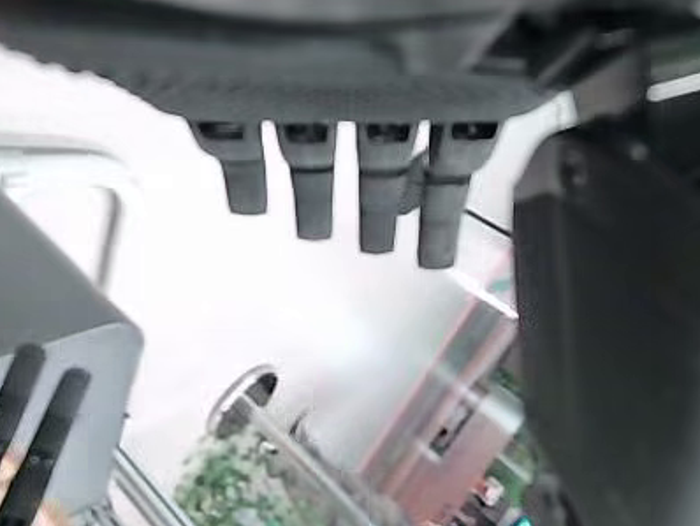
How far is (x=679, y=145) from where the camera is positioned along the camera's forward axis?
8.6cm

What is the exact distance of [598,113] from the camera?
8.9 centimetres

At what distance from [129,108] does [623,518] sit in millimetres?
854

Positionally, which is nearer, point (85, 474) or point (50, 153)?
point (85, 474)

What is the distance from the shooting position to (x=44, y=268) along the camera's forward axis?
0.463m

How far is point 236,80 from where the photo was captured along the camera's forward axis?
82 millimetres

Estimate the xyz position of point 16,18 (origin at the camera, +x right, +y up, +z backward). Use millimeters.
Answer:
(-38, 28, -63)

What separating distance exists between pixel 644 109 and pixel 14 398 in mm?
276

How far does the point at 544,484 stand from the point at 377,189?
0.083 meters

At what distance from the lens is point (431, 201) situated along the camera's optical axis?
0.461 feet

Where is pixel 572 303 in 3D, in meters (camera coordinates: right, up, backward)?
(0.041, -0.007, -0.100)

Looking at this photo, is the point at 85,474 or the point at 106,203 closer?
the point at 85,474

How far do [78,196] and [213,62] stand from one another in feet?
2.773

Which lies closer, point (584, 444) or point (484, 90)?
point (484, 90)

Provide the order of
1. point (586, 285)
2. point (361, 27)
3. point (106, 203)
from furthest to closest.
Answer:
point (106, 203) → point (586, 285) → point (361, 27)

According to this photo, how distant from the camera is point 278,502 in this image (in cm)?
181.7

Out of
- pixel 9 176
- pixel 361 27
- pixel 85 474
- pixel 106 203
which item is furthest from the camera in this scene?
pixel 106 203

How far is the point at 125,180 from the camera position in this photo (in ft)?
2.728

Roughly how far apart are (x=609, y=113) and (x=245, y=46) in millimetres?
57

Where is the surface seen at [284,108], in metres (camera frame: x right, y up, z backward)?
(-0.011, 0.026, -0.092)

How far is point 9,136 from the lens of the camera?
70.7cm

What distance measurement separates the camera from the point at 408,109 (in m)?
0.084

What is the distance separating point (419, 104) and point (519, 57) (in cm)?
1.7
